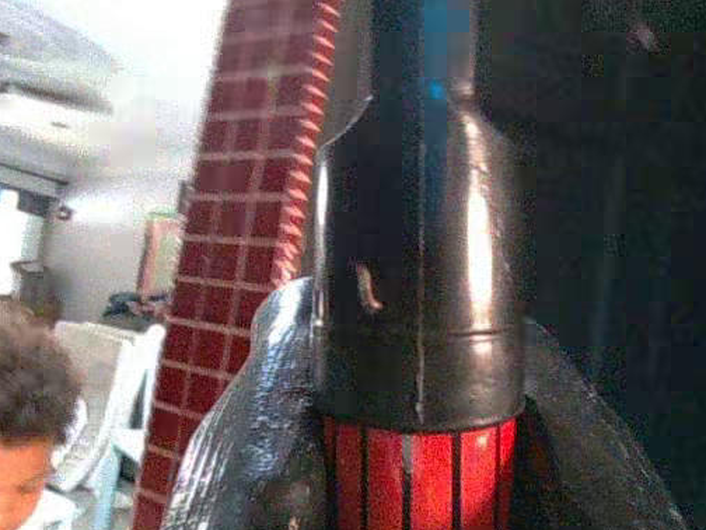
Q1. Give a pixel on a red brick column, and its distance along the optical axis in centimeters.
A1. 247,225, 48.6 cm

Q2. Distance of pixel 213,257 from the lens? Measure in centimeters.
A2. 50.0 cm.

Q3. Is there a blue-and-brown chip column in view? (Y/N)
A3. N.

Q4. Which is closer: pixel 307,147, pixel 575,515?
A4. Pixel 575,515.

